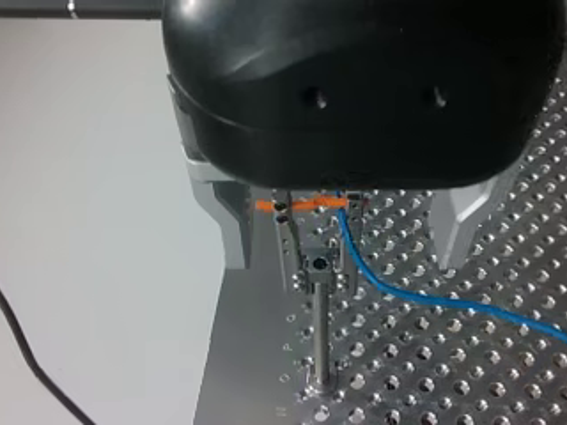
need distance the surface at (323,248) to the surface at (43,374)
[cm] 17.6 centimeters.
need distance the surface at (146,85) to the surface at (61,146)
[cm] 10.7 centimeters.
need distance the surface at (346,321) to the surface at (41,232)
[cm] 25.3 centimeters.
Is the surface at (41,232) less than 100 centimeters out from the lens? Yes.
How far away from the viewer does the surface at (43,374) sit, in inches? 11.6 inches.
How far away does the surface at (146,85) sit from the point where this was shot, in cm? 55.5 centimeters.
